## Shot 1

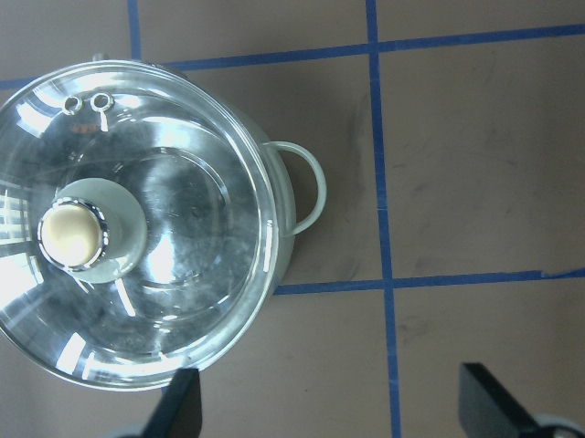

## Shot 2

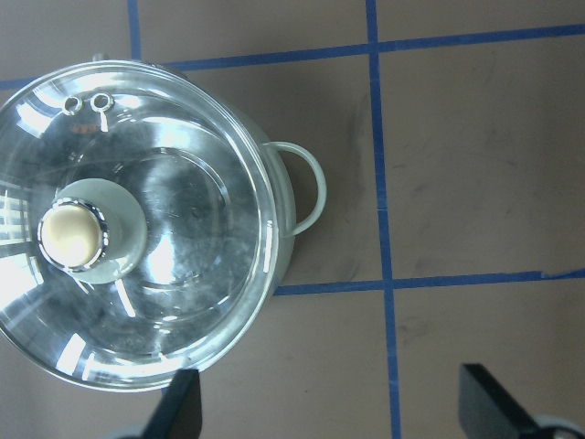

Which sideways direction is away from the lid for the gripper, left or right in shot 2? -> right
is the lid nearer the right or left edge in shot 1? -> left
